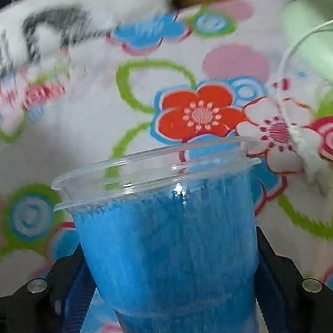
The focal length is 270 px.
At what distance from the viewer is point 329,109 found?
0.689 ft

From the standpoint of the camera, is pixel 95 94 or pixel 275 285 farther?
pixel 95 94

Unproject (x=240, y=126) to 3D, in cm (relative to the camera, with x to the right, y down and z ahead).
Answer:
(5.8, -3.1, 20.5)

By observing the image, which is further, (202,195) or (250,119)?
(250,119)

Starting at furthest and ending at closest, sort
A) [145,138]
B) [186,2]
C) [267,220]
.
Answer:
1. [186,2]
2. [145,138]
3. [267,220]

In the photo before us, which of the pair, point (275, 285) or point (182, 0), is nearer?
point (275, 285)

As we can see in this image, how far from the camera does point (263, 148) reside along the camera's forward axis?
0.647ft

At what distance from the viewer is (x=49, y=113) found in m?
0.220

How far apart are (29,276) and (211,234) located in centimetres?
15.6

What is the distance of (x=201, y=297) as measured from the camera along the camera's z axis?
7.4cm

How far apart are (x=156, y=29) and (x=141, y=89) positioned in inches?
3.30

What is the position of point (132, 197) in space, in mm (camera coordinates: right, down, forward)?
(-9, 8, 70)

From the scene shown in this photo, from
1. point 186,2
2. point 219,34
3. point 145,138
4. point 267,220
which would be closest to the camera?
point 267,220

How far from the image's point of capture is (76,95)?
0.226 metres

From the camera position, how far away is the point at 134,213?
0.233 ft

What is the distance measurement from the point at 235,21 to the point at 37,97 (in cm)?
21.8

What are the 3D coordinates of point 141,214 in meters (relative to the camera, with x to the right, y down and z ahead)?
(-0.006, 0.013, 0.071)

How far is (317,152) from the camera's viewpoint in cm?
19.4

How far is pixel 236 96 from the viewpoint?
21.8 cm

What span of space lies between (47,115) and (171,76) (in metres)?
0.114

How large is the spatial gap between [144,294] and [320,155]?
0.180 meters

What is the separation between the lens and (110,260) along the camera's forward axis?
0.078 m
